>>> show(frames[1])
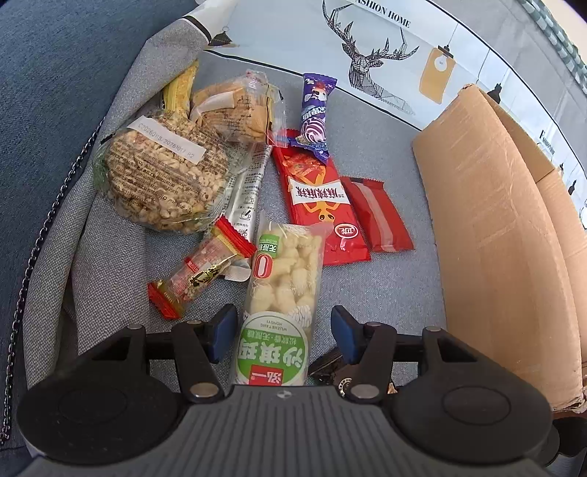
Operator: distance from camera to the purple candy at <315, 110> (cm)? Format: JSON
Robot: {"answer_cm": 24}
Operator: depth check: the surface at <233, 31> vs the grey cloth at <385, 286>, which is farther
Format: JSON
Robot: {"answer": "surface at <233, 31>"}
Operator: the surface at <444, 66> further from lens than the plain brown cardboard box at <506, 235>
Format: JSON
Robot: {"answer": true}
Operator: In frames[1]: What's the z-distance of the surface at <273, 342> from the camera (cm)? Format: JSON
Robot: {"answer_cm": 14}
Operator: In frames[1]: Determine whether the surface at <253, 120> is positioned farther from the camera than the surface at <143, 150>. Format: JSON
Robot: {"answer": true}
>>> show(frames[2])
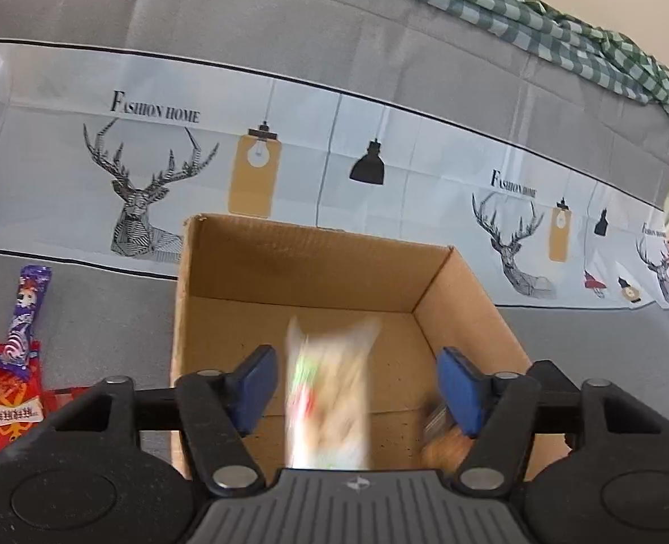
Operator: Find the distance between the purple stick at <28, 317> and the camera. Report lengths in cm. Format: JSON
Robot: {"answer_cm": 31}
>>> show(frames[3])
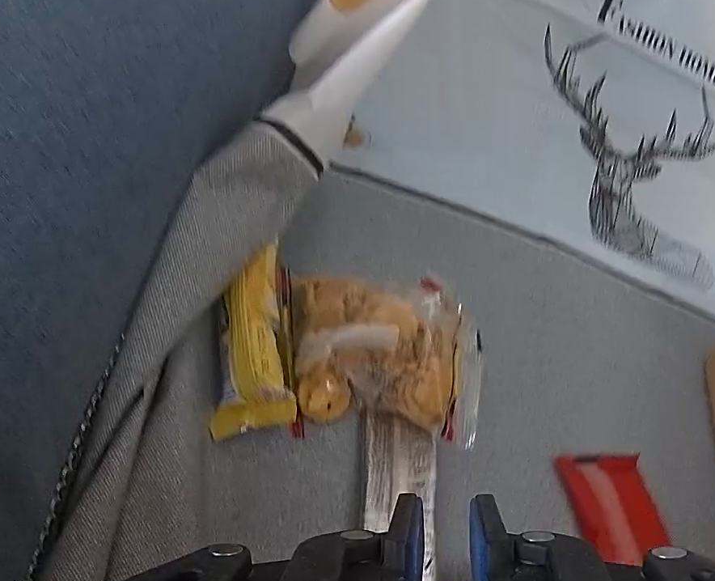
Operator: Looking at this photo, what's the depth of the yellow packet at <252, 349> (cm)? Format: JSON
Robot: {"answer_cm": 26}
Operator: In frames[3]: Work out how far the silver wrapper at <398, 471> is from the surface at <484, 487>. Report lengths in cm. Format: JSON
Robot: {"answer_cm": 4}
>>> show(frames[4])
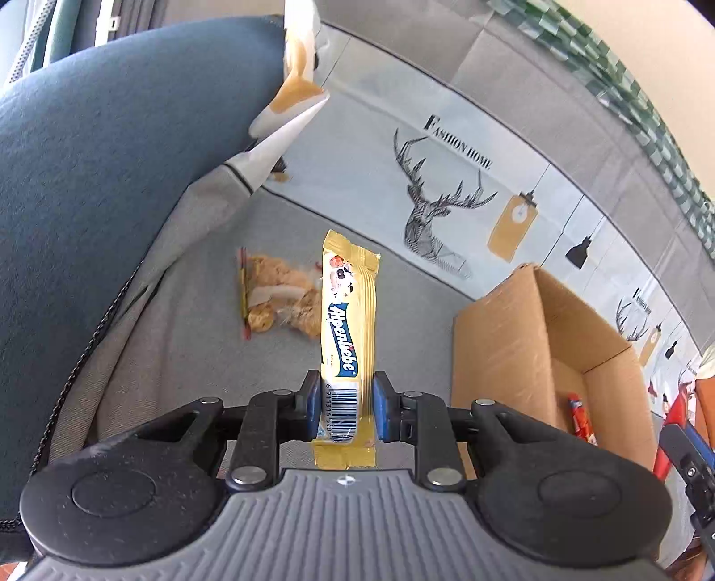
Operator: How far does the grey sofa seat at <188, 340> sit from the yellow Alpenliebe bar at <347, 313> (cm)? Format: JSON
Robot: {"answer_cm": 17}
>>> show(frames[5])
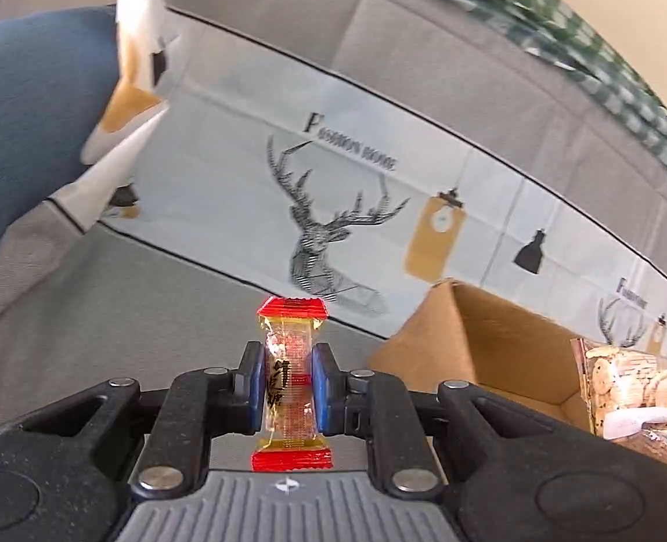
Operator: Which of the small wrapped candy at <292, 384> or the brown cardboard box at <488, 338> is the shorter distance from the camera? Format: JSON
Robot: {"answer": "small wrapped candy"}
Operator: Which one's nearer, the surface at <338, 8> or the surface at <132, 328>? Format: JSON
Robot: {"answer": "surface at <132, 328>"}
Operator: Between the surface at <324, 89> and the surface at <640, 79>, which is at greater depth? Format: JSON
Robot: {"answer": "surface at <640, 79>"}
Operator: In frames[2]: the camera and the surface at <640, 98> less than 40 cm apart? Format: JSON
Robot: {"answer": false}
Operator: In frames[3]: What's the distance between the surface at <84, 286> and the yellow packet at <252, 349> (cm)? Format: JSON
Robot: {"answer_cm": 10}
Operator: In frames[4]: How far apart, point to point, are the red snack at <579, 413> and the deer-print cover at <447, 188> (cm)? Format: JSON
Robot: {"answer_cm": 39}
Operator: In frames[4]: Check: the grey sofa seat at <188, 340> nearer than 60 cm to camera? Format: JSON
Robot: {"answer": true}
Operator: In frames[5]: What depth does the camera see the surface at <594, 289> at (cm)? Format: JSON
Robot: {"answer_cm": 66}
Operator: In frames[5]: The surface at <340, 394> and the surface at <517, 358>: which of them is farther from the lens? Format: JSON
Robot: {"answer": "surface at <517, 358>"}
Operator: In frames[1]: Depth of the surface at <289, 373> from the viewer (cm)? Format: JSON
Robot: {"answer_cm": 13}
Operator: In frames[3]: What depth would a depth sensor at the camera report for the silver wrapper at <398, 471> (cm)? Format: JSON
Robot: {"answer_cm": 25}
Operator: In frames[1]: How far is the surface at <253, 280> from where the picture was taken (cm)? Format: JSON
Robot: {"answer_cm": 15}
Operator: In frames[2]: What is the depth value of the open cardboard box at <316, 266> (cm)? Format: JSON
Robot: {"answer_cm": 42}
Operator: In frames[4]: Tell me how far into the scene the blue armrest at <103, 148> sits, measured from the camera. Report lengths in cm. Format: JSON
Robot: {"answer_cm": 14}
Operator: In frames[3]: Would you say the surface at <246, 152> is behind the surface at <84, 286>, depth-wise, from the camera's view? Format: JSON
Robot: {"answer": true}
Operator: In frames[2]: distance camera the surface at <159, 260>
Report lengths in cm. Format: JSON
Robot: {"answer_cm": 47}
